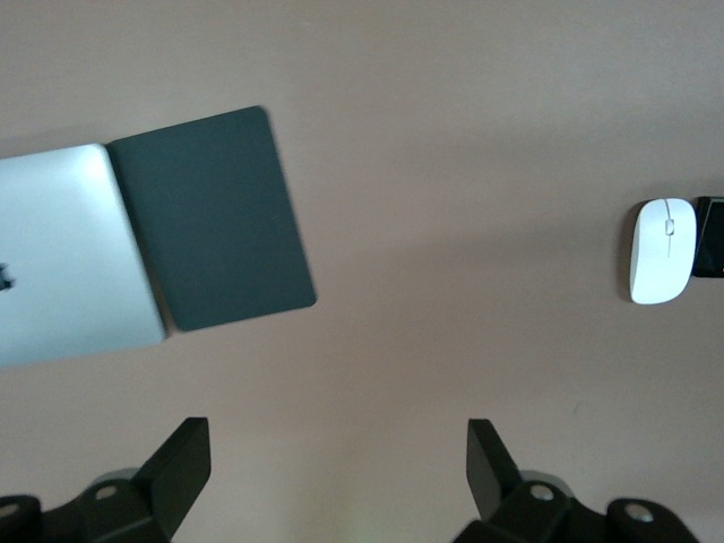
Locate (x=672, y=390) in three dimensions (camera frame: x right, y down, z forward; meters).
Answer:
(0.365, 0.136, 0.516)

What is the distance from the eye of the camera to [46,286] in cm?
45.3

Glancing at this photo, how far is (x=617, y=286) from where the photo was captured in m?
0.48

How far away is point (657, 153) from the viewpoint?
0.43 meters

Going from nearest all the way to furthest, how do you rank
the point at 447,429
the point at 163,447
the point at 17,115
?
the point at 163,447 < the point at 17,115 < the point at 447,429

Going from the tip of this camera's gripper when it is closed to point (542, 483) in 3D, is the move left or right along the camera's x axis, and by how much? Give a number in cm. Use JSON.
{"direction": "right", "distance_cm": 5.4}

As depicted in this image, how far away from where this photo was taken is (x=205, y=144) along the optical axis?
423 mm

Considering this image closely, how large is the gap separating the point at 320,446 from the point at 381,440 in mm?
74

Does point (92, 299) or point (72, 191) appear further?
point (92, 299)

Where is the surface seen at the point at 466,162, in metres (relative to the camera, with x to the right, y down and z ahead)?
(0.100, -0.113, 0.434)

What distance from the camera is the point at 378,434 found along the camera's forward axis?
0.53 metres

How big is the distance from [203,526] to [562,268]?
0.55 meters

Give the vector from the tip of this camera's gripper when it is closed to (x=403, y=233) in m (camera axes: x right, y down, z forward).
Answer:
(0.049, -0.106, 0.290)

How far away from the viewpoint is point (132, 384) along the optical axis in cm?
50.1

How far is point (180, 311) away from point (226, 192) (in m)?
0.14

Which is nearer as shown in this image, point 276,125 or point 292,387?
point 276,125

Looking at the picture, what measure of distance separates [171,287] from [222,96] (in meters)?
0.20

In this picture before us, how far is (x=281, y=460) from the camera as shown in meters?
0.54

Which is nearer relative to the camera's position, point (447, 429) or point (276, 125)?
point (276, 125)

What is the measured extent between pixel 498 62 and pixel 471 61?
2.6cm

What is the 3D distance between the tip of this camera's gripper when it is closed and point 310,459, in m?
0.41

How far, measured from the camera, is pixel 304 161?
431mm

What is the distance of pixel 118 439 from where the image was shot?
0.52 meters

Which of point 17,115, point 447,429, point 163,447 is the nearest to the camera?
point 163,447

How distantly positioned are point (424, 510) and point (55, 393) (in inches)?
18.49

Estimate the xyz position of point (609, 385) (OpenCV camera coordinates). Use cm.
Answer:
(28.7, 12.8, 51.2)

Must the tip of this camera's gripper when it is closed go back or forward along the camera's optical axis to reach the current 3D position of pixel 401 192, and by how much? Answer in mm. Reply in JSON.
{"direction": "forward", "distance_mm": 278}
